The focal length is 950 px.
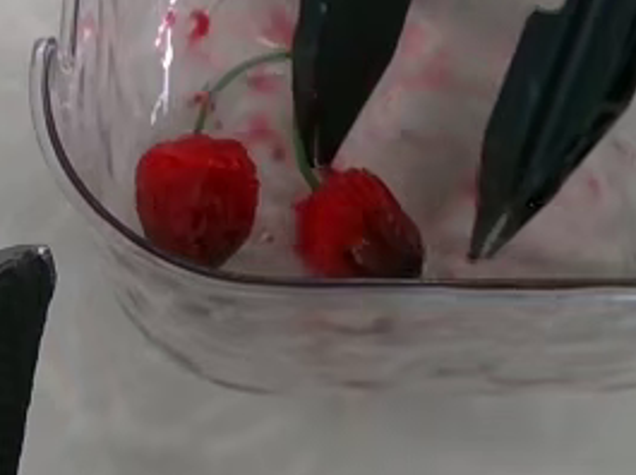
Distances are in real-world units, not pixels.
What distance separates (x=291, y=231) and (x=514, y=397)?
0.062m

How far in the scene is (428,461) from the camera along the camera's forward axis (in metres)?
0.202

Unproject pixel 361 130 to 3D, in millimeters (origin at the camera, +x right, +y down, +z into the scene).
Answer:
(11, -26, 234)

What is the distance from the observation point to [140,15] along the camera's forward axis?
9.65 inches

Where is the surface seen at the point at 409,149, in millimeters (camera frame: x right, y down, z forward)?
(22, -21, 233)

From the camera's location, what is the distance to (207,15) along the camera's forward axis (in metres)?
0.247

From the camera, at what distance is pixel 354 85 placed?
0.722ft

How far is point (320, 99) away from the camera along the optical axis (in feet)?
0.713

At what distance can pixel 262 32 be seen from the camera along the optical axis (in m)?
0.246

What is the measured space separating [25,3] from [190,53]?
0.046 meters

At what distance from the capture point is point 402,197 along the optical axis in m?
0.227

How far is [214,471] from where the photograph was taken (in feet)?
0.648

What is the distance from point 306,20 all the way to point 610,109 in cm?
7.1

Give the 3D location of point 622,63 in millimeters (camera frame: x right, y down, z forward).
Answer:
(52, -30, 163)

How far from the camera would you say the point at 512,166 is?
17.6 centimetres
